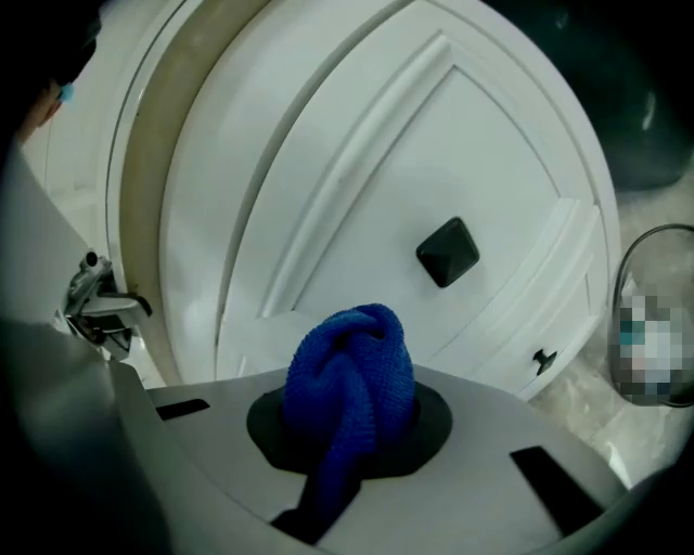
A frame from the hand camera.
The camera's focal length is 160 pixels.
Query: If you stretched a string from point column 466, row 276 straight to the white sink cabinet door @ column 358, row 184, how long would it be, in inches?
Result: Estimated: 3.4 in.
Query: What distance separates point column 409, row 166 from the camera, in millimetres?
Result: About 77 mm.
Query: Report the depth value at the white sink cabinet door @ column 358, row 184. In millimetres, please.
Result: It's about 81 mm away.
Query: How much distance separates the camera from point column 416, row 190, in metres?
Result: Estimated at 0.081 m.
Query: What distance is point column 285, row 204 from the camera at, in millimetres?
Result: I'd say 84 mm.
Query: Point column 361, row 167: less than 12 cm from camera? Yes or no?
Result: yes
